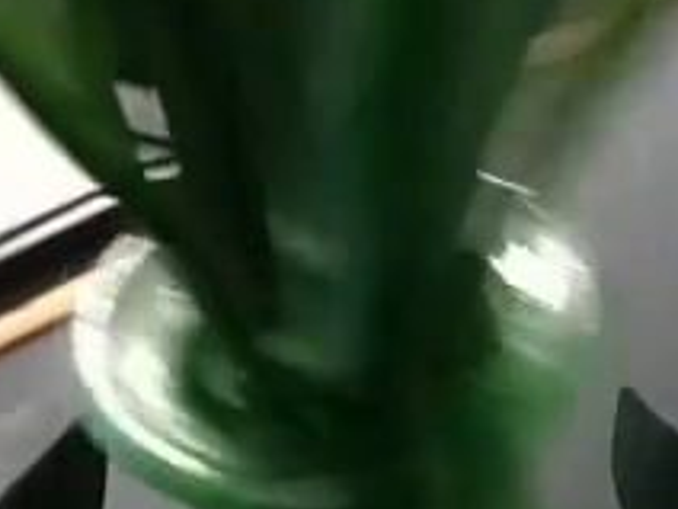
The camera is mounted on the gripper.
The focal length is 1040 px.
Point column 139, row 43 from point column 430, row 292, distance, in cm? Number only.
3.1
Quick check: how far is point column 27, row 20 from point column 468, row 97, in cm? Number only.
3.1
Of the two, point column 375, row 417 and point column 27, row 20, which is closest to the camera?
point column 27, row 20
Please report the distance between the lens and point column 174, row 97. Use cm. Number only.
7.6
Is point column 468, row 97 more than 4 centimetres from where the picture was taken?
Yes.
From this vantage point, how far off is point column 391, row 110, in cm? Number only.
7.4
